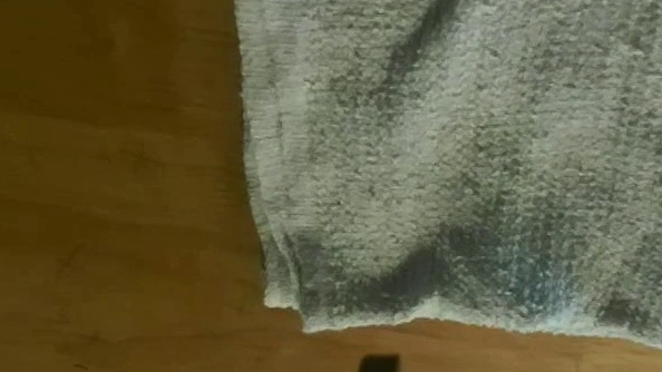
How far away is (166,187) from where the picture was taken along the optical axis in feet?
1.130

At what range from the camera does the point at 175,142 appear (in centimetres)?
33.4

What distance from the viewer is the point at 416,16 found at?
26.5 cm

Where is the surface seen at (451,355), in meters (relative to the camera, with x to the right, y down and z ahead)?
(0.052, 0.074, 0.347)

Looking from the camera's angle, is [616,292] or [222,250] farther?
[222,250]

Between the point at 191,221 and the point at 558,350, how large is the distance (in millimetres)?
162

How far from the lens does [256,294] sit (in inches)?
14.11

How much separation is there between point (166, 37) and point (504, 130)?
12.7 centimetres

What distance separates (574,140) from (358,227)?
0.281 feet

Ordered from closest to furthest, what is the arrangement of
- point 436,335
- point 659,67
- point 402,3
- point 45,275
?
point 659,67, point 402,3, point 436,335, point 45,275

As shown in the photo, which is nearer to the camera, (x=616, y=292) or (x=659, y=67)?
(x=659, y=67)

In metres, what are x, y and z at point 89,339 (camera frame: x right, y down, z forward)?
(-0.109, 0.071, 0.393)

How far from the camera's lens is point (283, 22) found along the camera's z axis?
0.919 feet

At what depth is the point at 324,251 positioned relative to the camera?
0.310 meters

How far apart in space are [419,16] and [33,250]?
0.681 ft

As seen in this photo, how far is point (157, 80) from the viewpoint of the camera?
0.323 m

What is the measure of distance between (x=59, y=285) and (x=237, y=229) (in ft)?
0.302

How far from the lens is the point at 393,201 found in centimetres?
29.2

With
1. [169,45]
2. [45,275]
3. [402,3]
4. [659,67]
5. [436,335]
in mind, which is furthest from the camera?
[45,275]

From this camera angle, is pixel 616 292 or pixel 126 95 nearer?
pixel 616 292

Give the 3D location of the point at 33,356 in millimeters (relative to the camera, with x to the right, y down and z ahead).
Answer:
(-138, 82, 407)

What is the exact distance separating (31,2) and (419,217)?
0.517 feet

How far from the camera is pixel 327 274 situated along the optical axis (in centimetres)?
31.3
